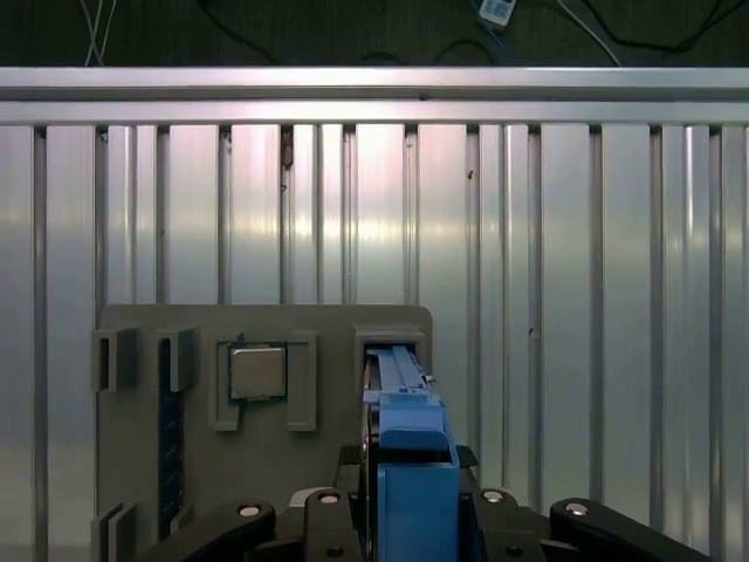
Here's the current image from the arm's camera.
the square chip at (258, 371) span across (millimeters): 32
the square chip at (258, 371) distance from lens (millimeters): 279
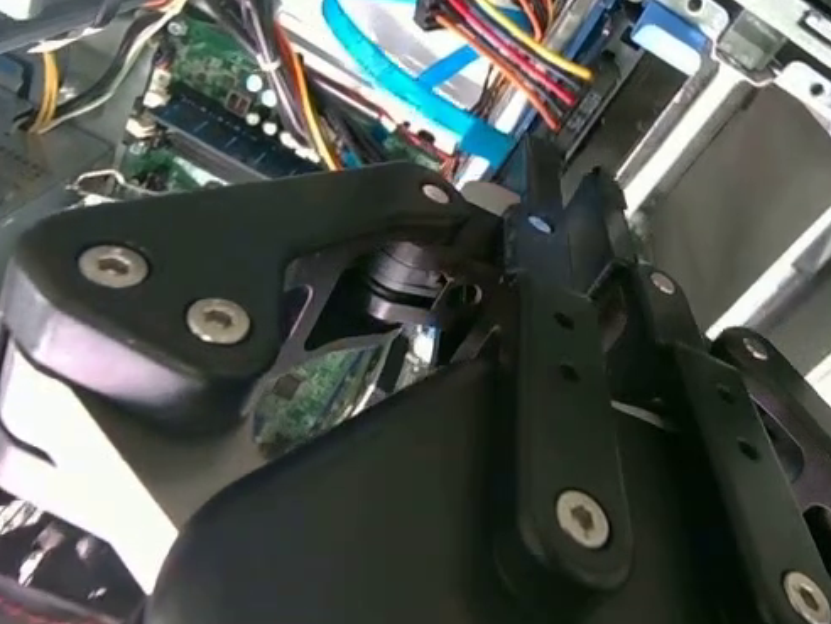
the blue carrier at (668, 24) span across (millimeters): 11
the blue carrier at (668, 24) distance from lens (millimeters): 151
